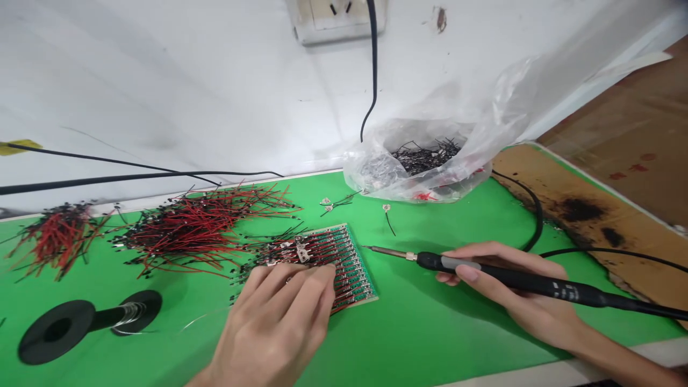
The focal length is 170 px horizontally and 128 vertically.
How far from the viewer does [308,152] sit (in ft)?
1.039

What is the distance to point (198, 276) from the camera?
240 millimetres

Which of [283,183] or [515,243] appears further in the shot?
[283,183]

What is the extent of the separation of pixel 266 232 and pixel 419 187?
0.831ft

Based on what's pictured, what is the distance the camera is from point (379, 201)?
0.295 meters

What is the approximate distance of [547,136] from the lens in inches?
13.28

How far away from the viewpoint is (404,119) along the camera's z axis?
0.265 metres

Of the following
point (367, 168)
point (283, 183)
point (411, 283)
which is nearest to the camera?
point (411, 283)

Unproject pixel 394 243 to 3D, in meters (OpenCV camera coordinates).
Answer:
(0.077, 0.095, 0.249)

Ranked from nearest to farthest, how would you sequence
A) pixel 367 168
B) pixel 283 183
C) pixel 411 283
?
pixel 411 283 < pixel 367 168 < pixel 283 183

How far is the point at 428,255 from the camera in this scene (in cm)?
18.0

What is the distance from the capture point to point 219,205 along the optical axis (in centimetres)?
28.7

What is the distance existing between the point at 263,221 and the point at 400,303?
0.793ft

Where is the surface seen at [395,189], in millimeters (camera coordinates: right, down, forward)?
(83, -9, 262)

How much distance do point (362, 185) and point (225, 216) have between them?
0.233 m

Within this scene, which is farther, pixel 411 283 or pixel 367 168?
pixel 367 168

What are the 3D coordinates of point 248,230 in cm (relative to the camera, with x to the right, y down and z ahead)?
(-14.8, 7.7, 27.4)

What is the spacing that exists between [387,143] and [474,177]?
0.563ft

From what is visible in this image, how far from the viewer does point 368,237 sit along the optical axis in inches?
10.15

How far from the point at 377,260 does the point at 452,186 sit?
0.559 ft

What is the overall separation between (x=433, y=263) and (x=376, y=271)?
8.4cm

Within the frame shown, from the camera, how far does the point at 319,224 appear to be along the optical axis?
27.2 cm

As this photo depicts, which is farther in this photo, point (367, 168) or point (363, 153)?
point (367, 168)
